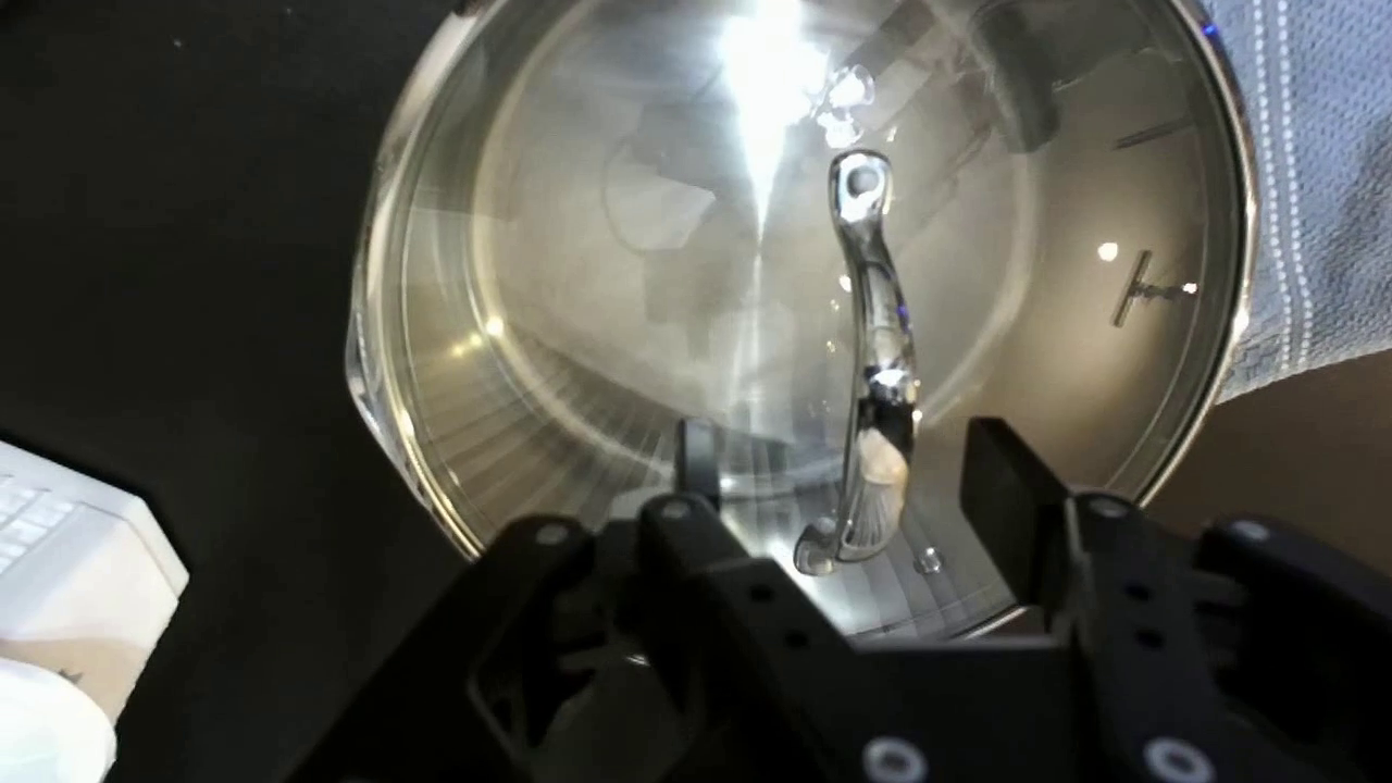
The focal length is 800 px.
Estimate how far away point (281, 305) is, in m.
0.33
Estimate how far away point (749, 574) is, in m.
0.10
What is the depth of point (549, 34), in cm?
27.5
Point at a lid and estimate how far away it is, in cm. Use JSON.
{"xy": [611, 289], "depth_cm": 32.6}
